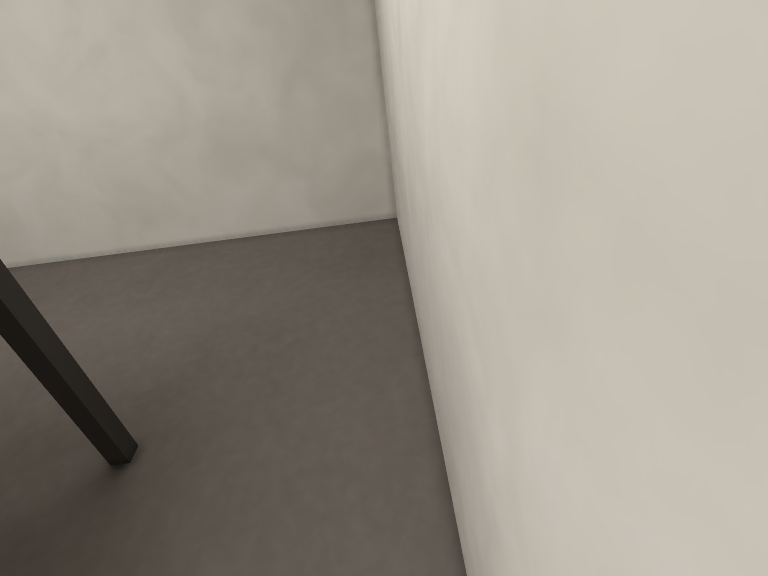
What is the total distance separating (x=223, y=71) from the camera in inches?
74.46

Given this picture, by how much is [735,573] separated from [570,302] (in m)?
0.113

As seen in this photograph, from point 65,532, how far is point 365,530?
0.778 m

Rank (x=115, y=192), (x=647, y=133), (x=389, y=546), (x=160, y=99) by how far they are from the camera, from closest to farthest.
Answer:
1. (x=647, y=133)
2. (x=389, y=546)
3. (x=160, y=99)
4. (x=115, y=192)

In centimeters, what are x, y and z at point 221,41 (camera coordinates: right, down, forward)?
(-69.5, -105.4, 182.6)

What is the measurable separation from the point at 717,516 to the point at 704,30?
131mm

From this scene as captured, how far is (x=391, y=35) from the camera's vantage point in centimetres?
110.6

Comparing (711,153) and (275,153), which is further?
(275,153)

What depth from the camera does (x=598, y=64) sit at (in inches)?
6.09

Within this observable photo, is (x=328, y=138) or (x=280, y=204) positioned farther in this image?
(x=280, y=204)

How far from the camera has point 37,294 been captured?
2.104 metres

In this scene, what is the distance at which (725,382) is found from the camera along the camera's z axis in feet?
0.371

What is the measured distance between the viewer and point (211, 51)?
1.845m

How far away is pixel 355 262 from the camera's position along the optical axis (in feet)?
6.605

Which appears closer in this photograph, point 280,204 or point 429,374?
point 429,374

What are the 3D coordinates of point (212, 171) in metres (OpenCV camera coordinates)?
(-0.860, -0.585, 2.143)

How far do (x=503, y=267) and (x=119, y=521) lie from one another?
4.143 feet

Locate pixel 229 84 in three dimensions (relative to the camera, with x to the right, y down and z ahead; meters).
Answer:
(-0.696, -0.916, 1.922)

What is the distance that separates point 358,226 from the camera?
2314 mm

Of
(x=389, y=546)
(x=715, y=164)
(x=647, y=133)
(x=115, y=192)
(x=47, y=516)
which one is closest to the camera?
(x=715, y=164)

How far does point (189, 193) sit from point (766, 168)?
7.922 ft

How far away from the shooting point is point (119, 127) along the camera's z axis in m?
1.998

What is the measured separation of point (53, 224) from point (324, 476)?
210.9cm
